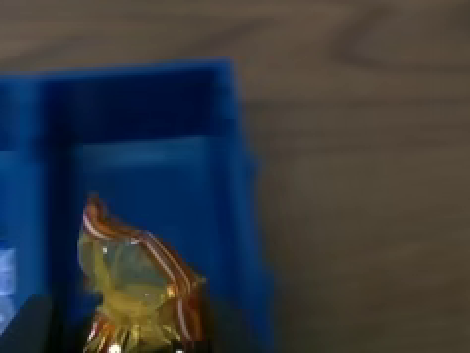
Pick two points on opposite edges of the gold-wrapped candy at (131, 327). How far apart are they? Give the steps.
Physical span ≈ 1.4 cm
Edges: (90, 324), (202, 333)
Span in the image = sqrt((202 - 90)^2 + (333 - 324)^2) = 112 px
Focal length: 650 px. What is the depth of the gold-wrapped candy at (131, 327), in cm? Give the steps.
Distance = focal length * physical span / span in the image = 650 * 1.4 / 112 = 8.1 cm
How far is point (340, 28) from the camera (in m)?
0.41
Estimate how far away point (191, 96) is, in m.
0.33
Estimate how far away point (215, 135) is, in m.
0.35
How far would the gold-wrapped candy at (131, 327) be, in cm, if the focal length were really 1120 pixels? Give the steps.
Distance = focal length * physical span / span in the image = 1120 * 1.4 / 112 = 14.0 cm
